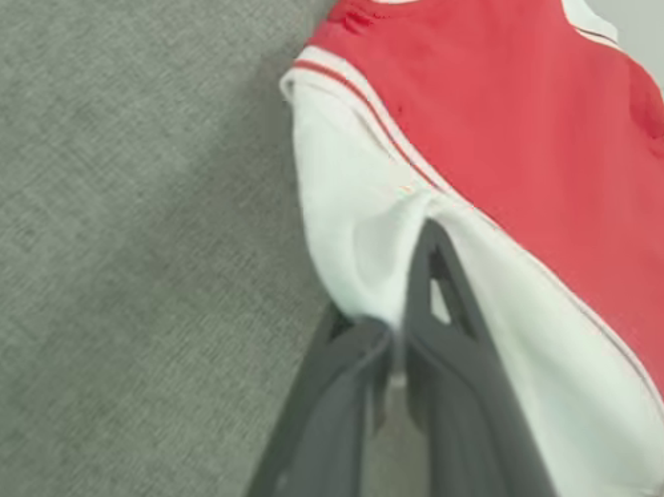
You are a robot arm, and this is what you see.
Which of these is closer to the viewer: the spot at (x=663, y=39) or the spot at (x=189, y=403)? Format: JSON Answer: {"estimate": "spot at (x=189, y=403)"}
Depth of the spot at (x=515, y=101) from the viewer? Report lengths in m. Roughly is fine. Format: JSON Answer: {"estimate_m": 0.28}
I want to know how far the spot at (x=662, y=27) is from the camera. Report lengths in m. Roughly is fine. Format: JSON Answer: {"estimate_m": 0.59}
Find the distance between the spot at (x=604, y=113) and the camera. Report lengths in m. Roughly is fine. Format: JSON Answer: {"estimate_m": 0.34}
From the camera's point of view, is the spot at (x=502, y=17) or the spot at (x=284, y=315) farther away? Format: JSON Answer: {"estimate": "spot at (x=502, y=17)"}
